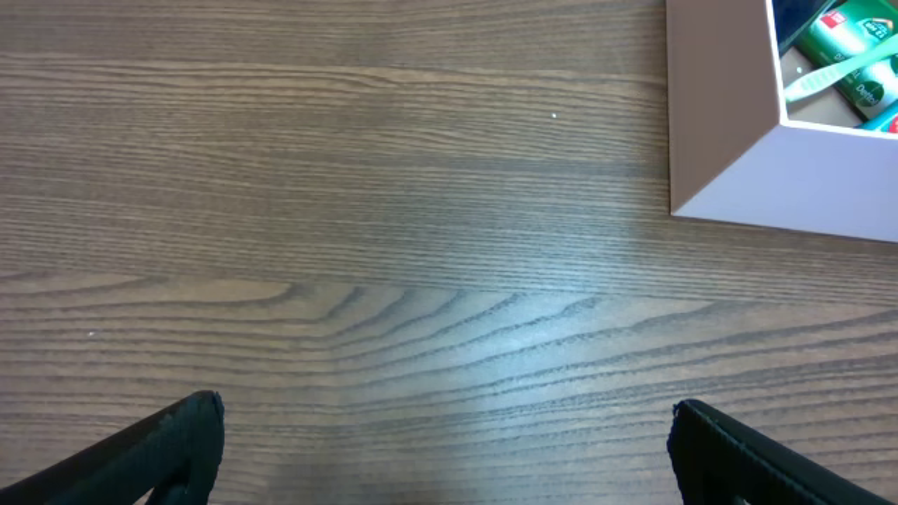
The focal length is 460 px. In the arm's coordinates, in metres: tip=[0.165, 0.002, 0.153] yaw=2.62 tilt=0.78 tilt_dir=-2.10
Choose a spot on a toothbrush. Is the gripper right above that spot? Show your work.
Toothbrush: pixel (831, 75)
Where the gripper would land: (444, 411)
Error right in the picture ≈ 0.251 m
Error up in the picture ≈ 0.212 m
Picture right, in the arm's axes = (cos(yaw), sin(yaw)) = (cos(2.62), sin(2.62)) = (-0.867, 0.498)
Picture up, in the arm's axes = (-sin(yaw), cos(yaw)) = (-0.498, -0.867)
Move = error right × picture right + error up × picture up = 0.251 × (-0.867, 0.498) + 0.212 × (-0.498, -0.867) = (-0.323, -0.059) m
New position = tip + move = (0.165, 0.002) + (-0.323, -0.059) = (-0.158, -0.057) m
Distance to move = √((-0.323)² + (-0.059)²) = 0.328 m
Lined up (within 0.02 m)? 0.328 ≥ 0.02, so no
